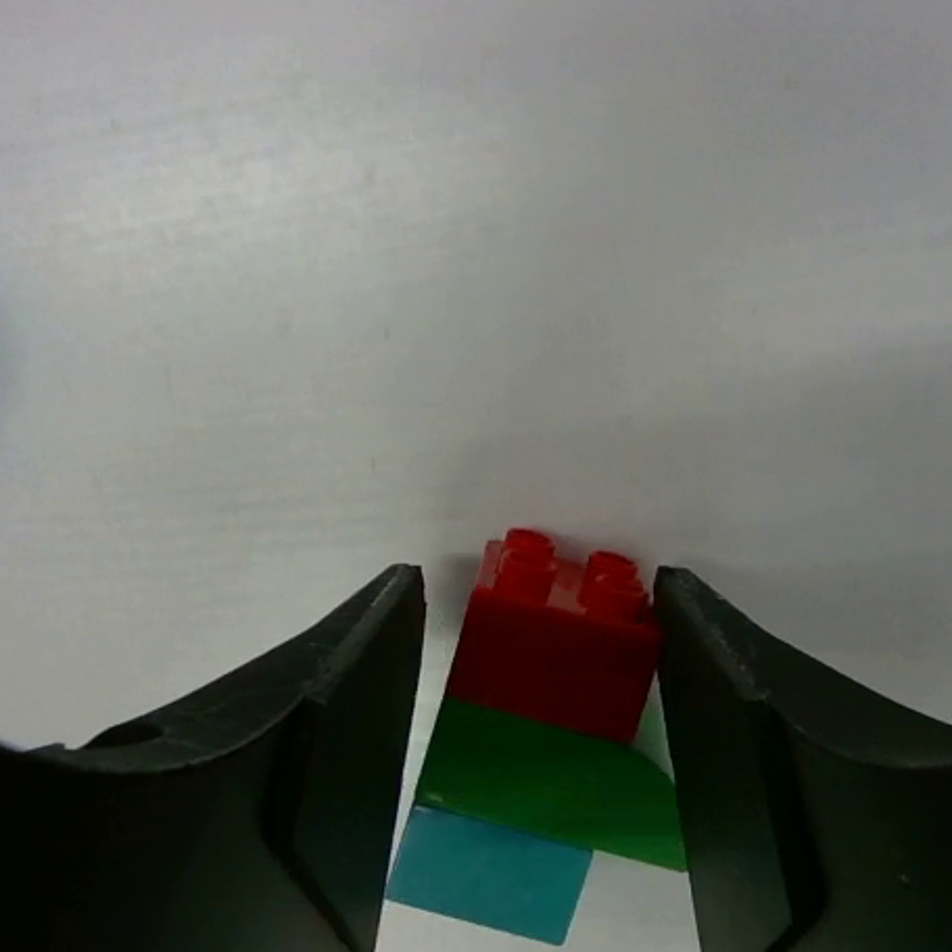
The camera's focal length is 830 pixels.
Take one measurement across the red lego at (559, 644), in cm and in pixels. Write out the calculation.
True size: about 3.0 cm
Endpoints: (539, 721), (582, 564)
Size in pixels = sqrt((582 - 539)^2 + (721 - 564)^2) = 163 px
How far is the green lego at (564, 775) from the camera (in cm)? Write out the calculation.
True size: about 1.9 cm
Endpoints: (548, 838), (576, 733)
Size in pixels = sqrt((576 - 548)^2 + (838 - 733)^2) = 109 px
Depth = focal length * true size / size in pixels = 830 * 1.9 / 109 = 14.5 cm
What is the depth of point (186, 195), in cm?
15.2
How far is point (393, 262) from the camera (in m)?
0.152
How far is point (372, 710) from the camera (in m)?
0.108
